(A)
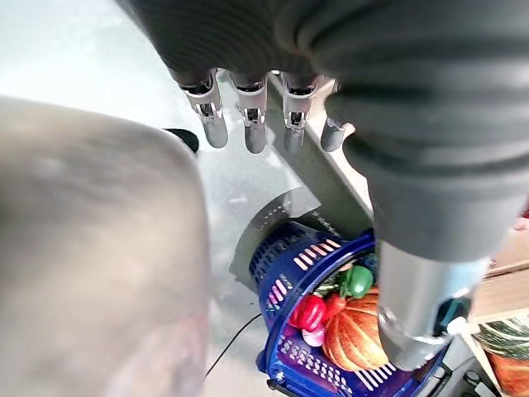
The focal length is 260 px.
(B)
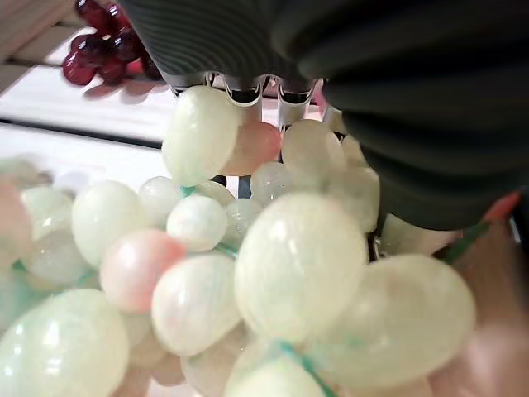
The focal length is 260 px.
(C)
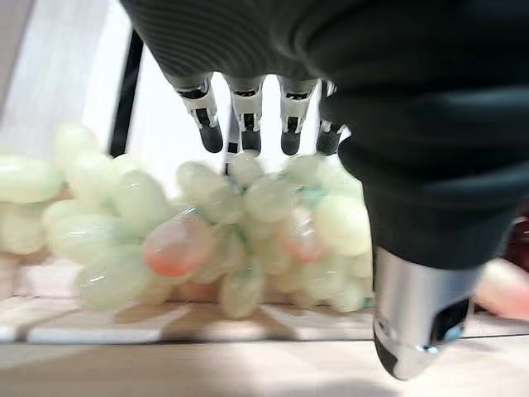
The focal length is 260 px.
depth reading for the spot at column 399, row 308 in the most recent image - 2.6in.
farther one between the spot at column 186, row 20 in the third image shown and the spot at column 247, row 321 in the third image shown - The spot at column 247, row 321 in the third image shown.
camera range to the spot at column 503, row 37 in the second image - 1.4in.
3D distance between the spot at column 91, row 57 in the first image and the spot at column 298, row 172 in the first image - 20.2in.
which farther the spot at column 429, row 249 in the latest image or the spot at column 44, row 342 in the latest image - The spot at column 44, row 342 in the latest image.
